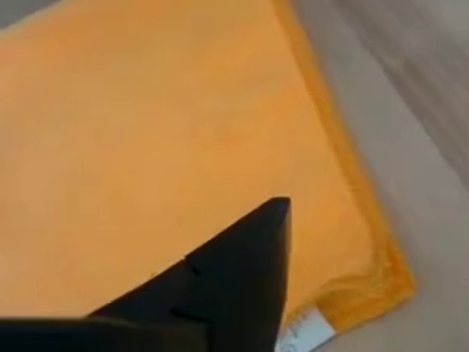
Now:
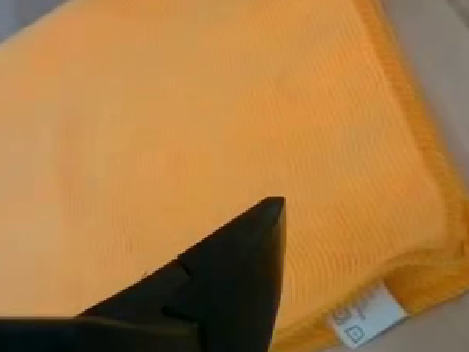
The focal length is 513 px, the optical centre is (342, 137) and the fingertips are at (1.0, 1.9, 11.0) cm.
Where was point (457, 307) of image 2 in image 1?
[378, 326]
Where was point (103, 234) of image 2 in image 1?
[37, 261]
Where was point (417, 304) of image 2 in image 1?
[344, 323]
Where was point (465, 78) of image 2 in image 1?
[388, 127]
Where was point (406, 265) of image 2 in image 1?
[338, 289]
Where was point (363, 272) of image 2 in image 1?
[301, 295]
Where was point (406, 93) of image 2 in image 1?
[340, 140]
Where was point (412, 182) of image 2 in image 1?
[345, 218]
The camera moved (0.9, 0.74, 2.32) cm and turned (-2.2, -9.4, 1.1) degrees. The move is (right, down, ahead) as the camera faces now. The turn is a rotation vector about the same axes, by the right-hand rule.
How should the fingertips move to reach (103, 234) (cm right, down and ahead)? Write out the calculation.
Match in image 1: (37, 261)
Lens distortion: small
Corrected for the turn = (37, 261) rotated by (2.2, 9.4, -1.1) degrees = (146, 236)
Parallax in x = 146 - 103 = 43 px
Pixels from centre = 146 - 342 = -196 px
Depth = (focal length * move right - pixels from centre * move ahead) / parallax = (513 * 0.9 - (-196) * 2.32) / 43 = (461.7 - (-454.72)) / 43 = 916.42 / 43 = 21.3 cm
Right of the camera = (x - centre x) * depth / focal length = (103 - 342) * 21.3 / 513 = -9.9 cm
Down from the camera = (y - centre y) * depth / focal length = (234 - 137) * 21.3 / 513 = 4.0 cm
Offset = (right, down, depth) - fingertips = (-9.9, 4.0, 21.3) - (1.0, 1.9, 11.0) = (-10.9, 2.1, 10.3) cm
Between the fingers? no
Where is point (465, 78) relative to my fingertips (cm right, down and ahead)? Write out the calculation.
Match in image 1: (388, 127)
Lens distortion: small
Corrected for the turn = (388, 127) rotated by (2.2, 9.4, -1.1) degrees = (475, 105)
Parallax in y = 105 - 78 = 27 px
Pixels from centre = 105 - 137 = -32 px
Depth = (focal length * move down - pixels from centre * move ahead) / parallax = (513 * 0.74 - (-32) * 2.32) / 27 = (379.62 - (-74.24)) / 27 = 453.86 / 27 = 16.8 cm
Right of the camera = (x - centre x) * depth / focal length = (465 - 342) * 16.8 / 513 = 4.0 cm
Down from the camera = (y - centre y) * depth / focal length = (78 - 137) * 16.8 / 513 = -1.9 cm
Offset = (right, down, depth) - fingertips = (4.0, -1.9, 16.8) - (1.0, 1.9, 11.0) = (3.0, -3.8, 5.8) cm
Between the fingers? no
